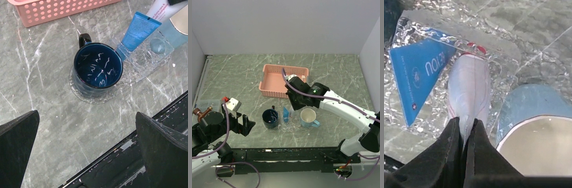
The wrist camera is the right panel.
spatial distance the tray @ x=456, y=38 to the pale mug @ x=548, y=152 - 14.0 cm
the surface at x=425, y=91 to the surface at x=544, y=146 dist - 15.2 cm
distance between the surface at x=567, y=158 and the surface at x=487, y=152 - 18.1 cm
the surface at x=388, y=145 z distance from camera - 35.0 cm
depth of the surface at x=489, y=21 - 29.8 cm
